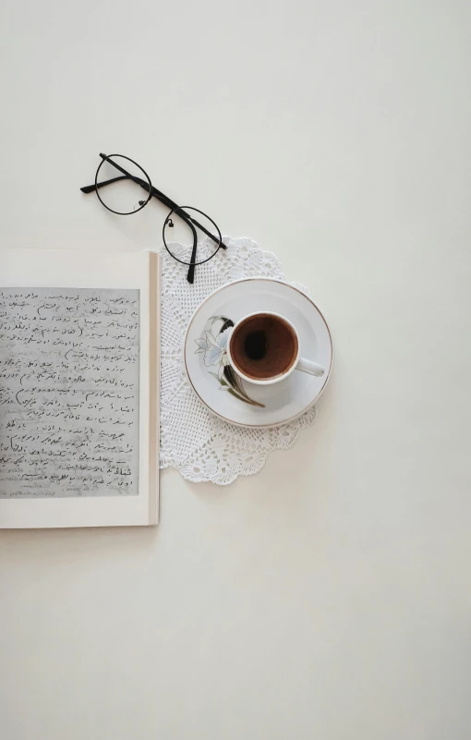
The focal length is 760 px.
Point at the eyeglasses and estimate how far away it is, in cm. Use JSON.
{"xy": [180, 219], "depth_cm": 67.1}
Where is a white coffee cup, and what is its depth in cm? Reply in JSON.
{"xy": [293, 360], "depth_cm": 62.7}
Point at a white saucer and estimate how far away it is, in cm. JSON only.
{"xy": [213, 345], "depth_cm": 65.6}
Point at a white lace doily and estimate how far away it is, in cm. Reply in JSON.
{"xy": [178, 397], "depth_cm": 66.5}
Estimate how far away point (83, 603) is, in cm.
65.4
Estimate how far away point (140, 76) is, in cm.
67.2
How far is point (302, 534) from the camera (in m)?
0.67
